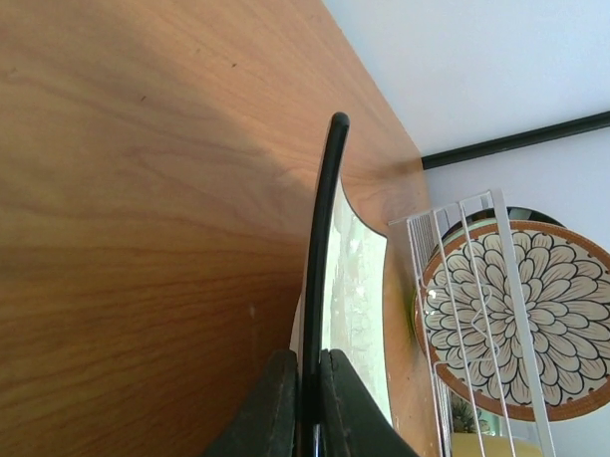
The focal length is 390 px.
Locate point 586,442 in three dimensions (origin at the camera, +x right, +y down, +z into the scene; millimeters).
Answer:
(618, 470, 852)

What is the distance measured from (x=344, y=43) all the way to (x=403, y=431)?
14.86 inches

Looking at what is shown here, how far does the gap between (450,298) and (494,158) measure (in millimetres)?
685

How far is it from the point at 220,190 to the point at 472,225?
328 mm

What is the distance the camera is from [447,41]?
1.619 feet

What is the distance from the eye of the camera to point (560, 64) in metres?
0.607

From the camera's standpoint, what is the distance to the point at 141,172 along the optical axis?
0.115 m

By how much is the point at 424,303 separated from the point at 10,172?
0.413 m

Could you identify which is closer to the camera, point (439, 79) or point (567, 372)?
point (567, 372)

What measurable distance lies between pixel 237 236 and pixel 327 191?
0.217 feet

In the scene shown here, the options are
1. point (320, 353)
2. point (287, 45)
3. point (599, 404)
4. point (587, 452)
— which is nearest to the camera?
point (320, 353)

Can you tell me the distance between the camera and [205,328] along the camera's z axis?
0.424 feet

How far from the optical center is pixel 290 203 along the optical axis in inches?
8.22

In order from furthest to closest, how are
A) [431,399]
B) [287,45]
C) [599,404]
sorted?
[431,399], [599,404], [287,45]

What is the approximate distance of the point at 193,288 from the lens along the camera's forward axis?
12.7 centimetres

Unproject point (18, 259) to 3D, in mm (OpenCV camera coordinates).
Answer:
(-60, 6, 80)

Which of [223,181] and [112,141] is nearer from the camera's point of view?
[112,141]

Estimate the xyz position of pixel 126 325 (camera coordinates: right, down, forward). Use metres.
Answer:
(-0.047, 0.025, 0.101)

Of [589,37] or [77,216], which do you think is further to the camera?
[589,37]

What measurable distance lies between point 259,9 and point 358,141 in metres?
0.182

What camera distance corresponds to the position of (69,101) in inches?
3.82

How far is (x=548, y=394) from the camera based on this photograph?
0.397 m

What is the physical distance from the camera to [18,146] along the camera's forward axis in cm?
8.4
